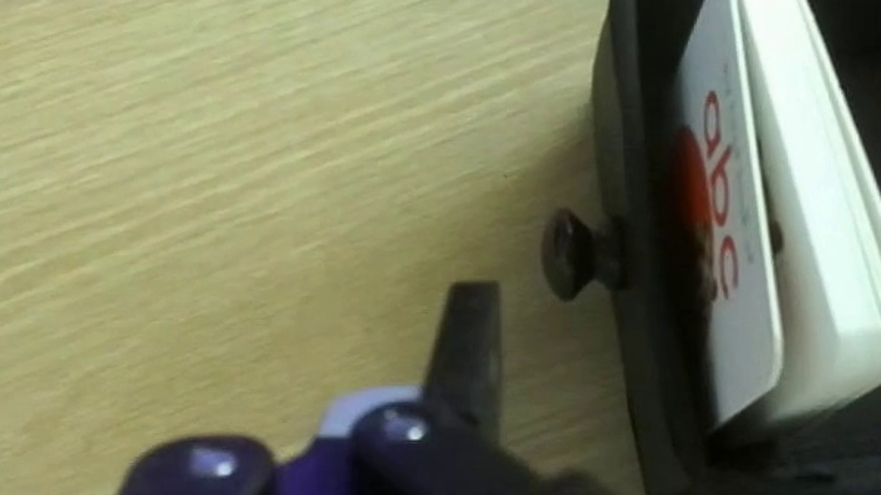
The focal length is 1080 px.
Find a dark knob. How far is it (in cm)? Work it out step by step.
Position in the image: (576, 246)
Edge pixels: (541, 257), (619, 247)
Size in pixels = sqrt((619 - 541)^2 + (257 - 247)^2) = 79 px
True size ≈ 2.0 cm
Distance = focal length * true size / size in pixels = 1080 * 2.0 / 79 = 27.3 cm
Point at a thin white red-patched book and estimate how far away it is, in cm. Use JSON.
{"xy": [812, 316], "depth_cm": 21.0}
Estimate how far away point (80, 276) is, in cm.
29.1
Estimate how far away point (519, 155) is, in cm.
31.2
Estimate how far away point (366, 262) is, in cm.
29.7
